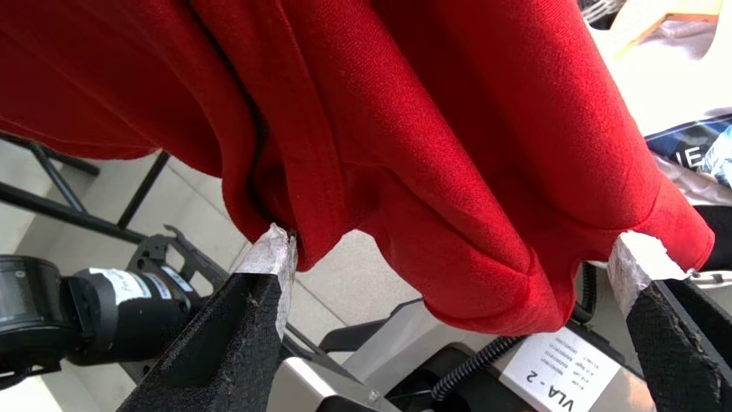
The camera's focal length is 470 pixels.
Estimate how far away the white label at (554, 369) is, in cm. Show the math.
Physical span ≈ 10.1 cm
Opposite edges: (521, 344), (595, 400)
Apparent span = √((595 − 521)² + (400 − 344)²) = 93 px
Distance from the camera = focal length × physical span ÷ apparent span = 470 × 10.1 ÷ 93 = 51.0 cm
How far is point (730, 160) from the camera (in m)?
0.424
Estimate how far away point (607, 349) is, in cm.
53.3
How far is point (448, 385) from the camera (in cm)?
58.4
